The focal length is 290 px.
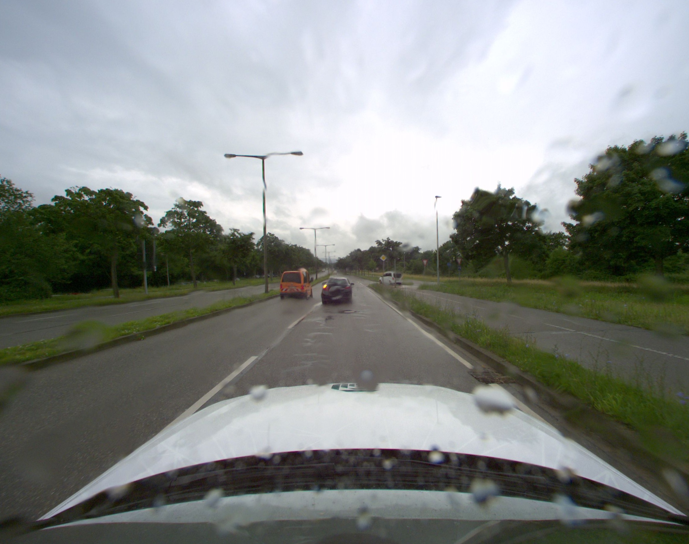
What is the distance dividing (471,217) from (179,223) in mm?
32229

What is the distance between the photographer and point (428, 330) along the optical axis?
25.7ft

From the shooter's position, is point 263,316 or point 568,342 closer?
point 568,342

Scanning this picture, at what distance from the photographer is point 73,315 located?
48.0 ft

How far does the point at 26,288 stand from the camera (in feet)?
73.7

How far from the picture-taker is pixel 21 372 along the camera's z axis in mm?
4601

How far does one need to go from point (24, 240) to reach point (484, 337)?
34233 mm

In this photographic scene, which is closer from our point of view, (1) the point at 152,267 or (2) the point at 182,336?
(2) the point at 182,336

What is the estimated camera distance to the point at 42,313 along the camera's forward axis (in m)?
16.4

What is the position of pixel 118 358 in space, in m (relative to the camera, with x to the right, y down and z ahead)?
(-4.24, 1.62, 5.50)

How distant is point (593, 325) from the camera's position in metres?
6.83

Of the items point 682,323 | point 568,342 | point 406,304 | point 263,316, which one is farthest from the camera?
point 406,304

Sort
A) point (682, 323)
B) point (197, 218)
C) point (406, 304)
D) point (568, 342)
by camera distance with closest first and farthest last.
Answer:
point (568, 342) < point (682, 323) < point (406, 304) < point (197, 218)

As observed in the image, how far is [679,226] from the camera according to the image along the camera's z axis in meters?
19.5

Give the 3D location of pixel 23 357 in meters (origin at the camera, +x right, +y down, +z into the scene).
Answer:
(-5.32, 1.40, 4.88)

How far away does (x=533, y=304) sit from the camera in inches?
415

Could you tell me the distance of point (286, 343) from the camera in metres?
6.52

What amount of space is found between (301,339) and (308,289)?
11445 millimetres

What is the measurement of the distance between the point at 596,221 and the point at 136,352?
2956cm

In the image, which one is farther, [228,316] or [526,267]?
[526,267]

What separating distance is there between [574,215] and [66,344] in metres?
36.8

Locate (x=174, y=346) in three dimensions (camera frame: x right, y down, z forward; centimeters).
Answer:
(-372, 161, 637)

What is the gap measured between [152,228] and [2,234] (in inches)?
411
